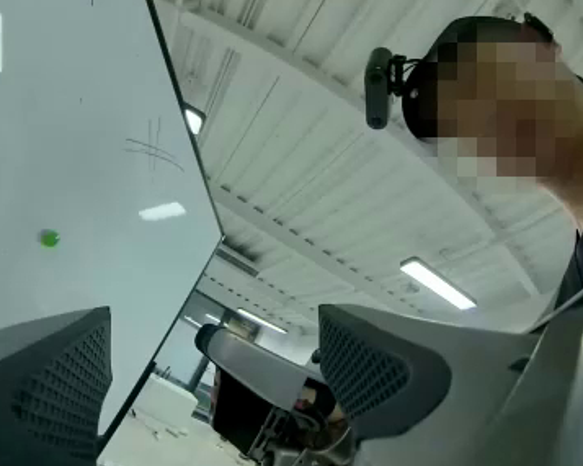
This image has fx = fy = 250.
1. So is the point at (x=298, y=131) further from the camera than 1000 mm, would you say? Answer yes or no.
yes
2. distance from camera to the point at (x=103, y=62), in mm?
Close to 298 mm.
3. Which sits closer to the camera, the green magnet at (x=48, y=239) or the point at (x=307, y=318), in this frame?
The green magnet at (x=48, y=239), it seems.
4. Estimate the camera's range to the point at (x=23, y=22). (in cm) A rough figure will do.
Looks like 13 cm.
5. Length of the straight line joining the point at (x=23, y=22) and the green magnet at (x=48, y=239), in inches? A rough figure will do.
Close to 15 in.
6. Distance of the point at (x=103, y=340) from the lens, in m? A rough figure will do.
Estimated at 0.07 m.
